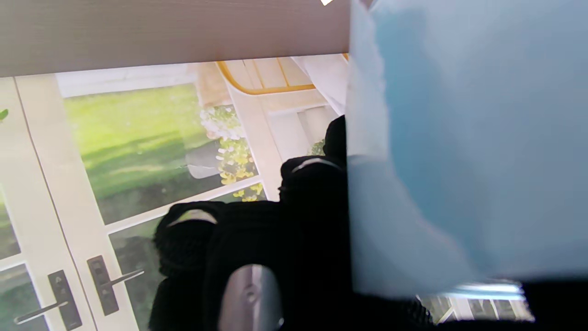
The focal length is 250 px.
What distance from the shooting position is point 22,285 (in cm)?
28.4

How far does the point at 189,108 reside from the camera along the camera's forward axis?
1.291ft

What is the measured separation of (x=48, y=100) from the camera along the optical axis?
1.047ft

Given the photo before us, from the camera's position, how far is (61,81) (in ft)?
1.07

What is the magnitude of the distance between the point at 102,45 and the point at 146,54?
56mm

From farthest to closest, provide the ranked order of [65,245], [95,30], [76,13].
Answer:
[65,245] > [95,30] > [76,13]

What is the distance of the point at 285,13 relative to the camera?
345 millimetres

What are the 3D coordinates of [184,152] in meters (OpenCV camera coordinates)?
(-0.172, -0.016, 0.374)

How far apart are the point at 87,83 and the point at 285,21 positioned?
29.0cm

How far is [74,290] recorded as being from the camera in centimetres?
30.3

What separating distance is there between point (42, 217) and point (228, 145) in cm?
24.5

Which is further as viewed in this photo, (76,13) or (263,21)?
(263,21)

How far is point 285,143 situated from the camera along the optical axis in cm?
45.7

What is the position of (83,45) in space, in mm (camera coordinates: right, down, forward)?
(-248, -134, 284)

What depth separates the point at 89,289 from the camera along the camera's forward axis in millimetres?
309

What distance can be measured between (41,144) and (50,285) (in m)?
0.17

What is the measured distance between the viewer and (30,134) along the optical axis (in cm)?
30.7

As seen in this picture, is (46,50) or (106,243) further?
(106,243)

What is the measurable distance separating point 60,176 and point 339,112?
458 mm

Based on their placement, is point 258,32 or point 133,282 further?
point 258,32

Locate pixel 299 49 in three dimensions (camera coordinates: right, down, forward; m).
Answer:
(0.000, -0.222, 0.492)

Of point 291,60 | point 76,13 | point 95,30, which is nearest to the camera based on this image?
point 76,13
